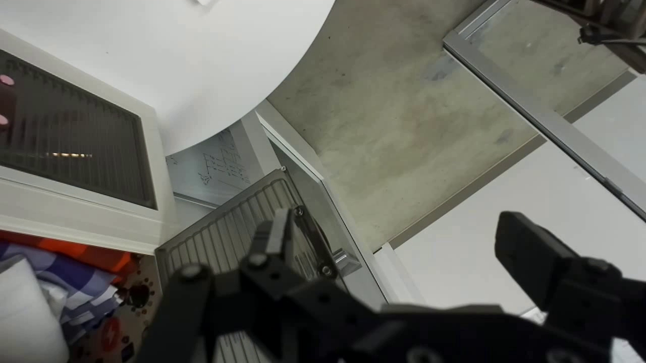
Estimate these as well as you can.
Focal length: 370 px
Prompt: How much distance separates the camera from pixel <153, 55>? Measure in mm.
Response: 596 millimeters

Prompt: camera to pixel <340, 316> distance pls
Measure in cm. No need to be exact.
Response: 9 centimeters

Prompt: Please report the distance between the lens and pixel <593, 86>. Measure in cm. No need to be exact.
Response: 256 centimeters

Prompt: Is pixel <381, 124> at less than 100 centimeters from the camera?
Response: no

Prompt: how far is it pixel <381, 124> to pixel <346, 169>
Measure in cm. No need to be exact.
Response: 35 centimeters

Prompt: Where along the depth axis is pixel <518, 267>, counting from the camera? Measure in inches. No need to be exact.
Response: 6 inches

